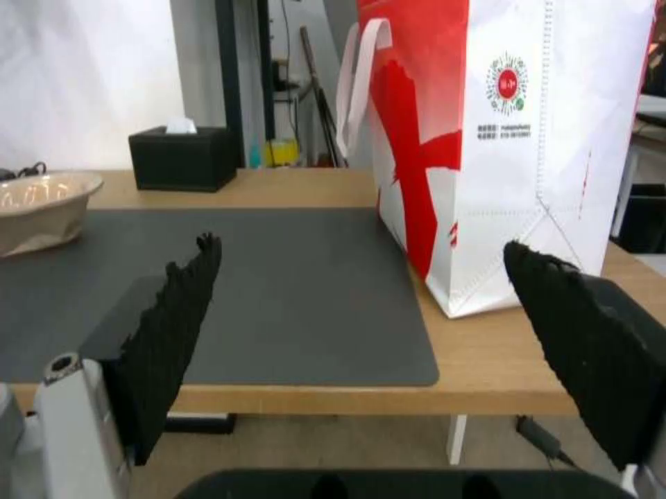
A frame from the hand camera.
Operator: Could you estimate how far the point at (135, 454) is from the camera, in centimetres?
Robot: That's 7.9 cm.
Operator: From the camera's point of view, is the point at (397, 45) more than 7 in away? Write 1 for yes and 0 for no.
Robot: 1
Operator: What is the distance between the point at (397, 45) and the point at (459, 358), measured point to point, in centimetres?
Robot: Straight line: 26.8 cm.
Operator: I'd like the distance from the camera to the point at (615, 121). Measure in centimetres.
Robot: Roughly 36.9 cm from the viewpoint.
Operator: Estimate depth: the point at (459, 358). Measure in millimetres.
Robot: It's roughly 363 mm from the lens.
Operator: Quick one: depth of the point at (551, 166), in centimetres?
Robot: The depth is 36.5 cm.
